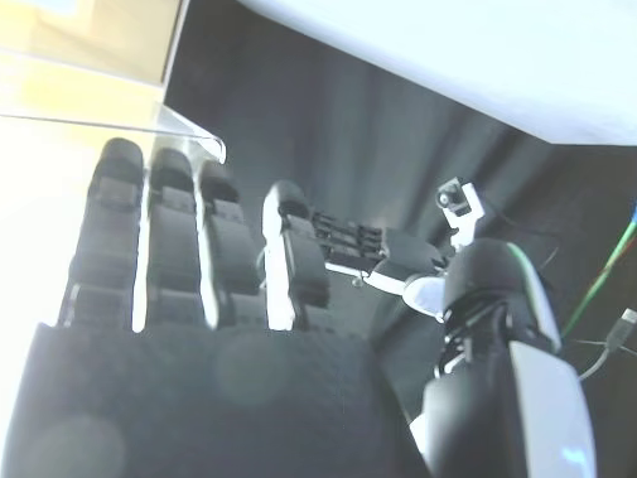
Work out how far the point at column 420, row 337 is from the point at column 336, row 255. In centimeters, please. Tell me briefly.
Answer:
roughly 60.6 centimeters
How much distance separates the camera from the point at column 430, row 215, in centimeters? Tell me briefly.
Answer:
Roughly 85.1 centimeters.
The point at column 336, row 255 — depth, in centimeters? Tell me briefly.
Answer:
Looks like 43.1 centimeters.
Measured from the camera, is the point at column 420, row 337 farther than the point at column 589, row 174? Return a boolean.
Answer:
true
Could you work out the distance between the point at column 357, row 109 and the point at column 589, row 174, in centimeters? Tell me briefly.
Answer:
46.6 centimeters or so.
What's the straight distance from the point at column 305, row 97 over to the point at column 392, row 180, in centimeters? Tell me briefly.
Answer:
It comes to 24.5 centimeters.
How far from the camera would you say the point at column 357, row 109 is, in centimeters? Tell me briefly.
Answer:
Looks like 83.6 centimeters.
